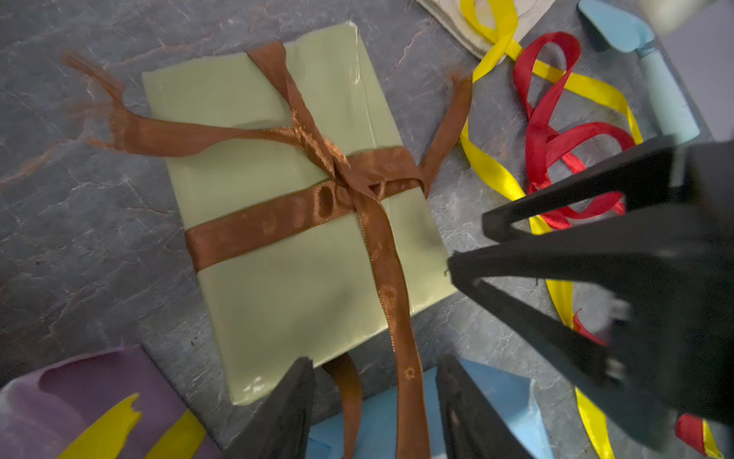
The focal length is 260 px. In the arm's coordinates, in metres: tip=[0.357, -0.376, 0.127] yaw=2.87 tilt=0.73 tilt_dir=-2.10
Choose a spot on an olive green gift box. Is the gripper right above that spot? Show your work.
Olive green gift box: at (293, 238)
Going straight down, the gripper lands at: (353, 349)
Offset right in the image: about -0.032 m
Offset up in the image: about 0.053 m
Image right, in the arm's axes = (cos(yaw), sin(yaw)) = (cos(2.87), sin(2.87)) = (-0.963, 0.268)
Image up, in the arm's axes = (-sin(yaw), cos(yaw)) = (-0.268, -0.963)
Move = offset right * image right + offset up * image up = -0.032 * (-0.963, 0.268) + 0.053 * (-0.268, -0.963) = (0.017, -0.060) m
Target = tip + move = (0.357, -0.376) + (0.017, -0.060) = (0.374, -0.436) m
Distance to move = sqrt(0.017^2 + (-0.060)^2) = 0.062 m
Lined up (within 0.02 m)? 0.062 >= 0.02, so no
